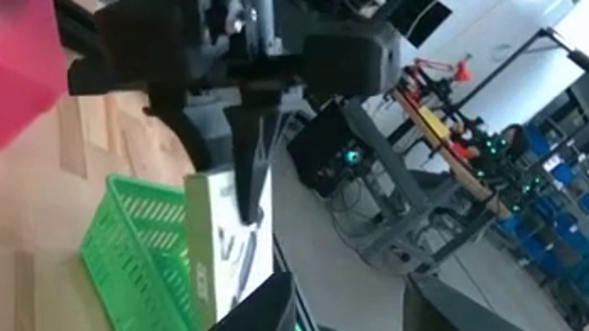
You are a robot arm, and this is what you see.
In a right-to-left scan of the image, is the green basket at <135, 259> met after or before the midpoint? after
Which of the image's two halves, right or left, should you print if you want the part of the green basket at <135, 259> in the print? left
